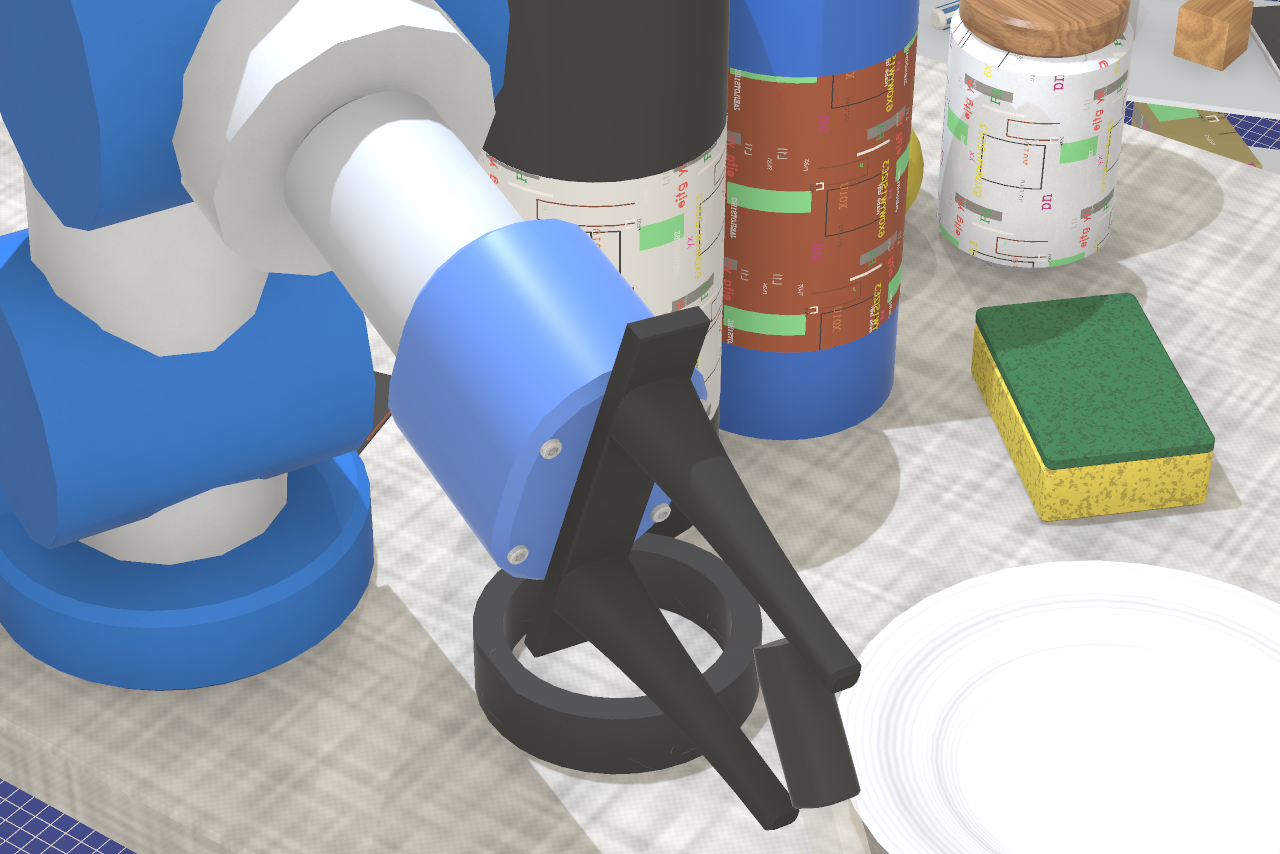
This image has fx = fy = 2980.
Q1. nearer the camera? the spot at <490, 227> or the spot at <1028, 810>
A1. the spot at <490, 227>

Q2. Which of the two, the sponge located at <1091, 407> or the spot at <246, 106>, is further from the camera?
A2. the sponge located at <1091, 407>

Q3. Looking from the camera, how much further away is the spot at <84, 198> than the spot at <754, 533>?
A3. 4.6 inches

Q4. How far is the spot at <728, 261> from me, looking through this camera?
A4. 42.0 inches

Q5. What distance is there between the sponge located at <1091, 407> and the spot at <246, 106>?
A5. 18.0 inches

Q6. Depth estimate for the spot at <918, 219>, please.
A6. 48.4 inches

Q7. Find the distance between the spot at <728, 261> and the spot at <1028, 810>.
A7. 9.3 inches

